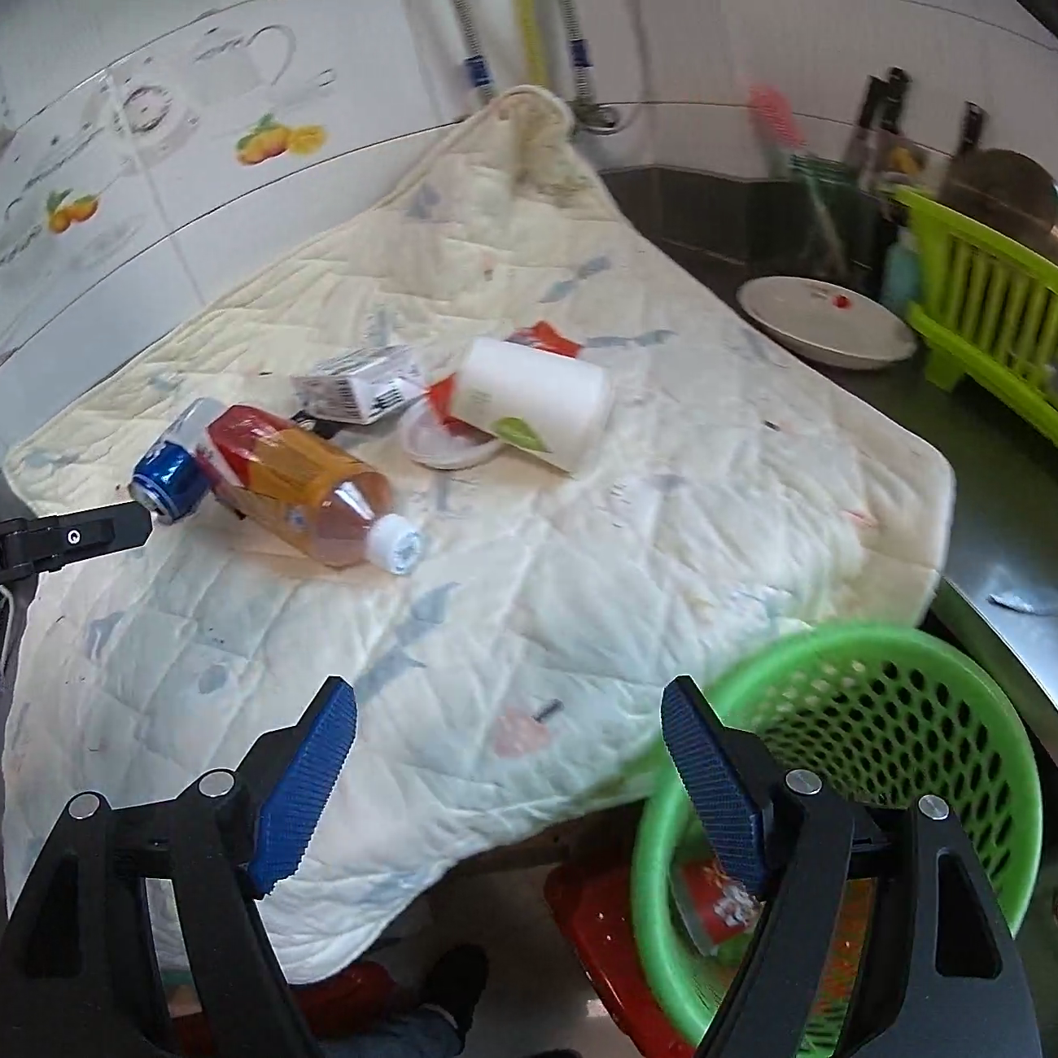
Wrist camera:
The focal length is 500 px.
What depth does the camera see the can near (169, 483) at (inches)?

13.7

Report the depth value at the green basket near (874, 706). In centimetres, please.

27.1

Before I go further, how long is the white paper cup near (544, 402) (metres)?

0.087

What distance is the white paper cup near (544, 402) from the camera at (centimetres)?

26.8

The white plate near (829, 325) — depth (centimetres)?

39.2

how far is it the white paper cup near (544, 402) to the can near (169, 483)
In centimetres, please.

31.3

